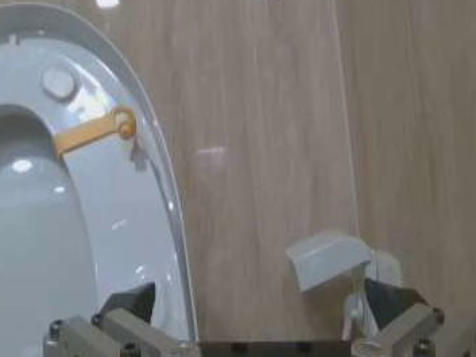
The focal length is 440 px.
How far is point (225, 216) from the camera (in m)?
0.729
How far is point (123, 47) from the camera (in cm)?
75.2
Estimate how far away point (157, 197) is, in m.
0.414
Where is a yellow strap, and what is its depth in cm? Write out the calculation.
Pixel: (120, 121)
Edge pixels: (53, 139), (135, 120)
Apparent size = √((135 - 53)² + (139 - 120)²) = 84 px
Actual size ≈ 8.8 cm
Distance = focal length × actual size / apparent size = 440 × 8.8 / 84 = 46.1 cm
